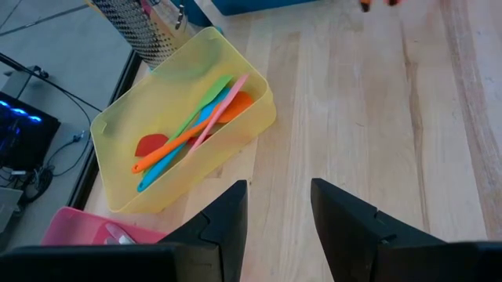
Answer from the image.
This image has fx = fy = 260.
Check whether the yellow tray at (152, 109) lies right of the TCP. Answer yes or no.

no

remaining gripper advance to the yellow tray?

approx. 33.8 cm

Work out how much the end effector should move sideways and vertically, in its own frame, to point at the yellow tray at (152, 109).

left 18.7 cm and down 3.9 cm

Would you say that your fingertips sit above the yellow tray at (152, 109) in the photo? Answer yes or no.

no

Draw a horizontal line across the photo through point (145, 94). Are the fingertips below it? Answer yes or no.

yes

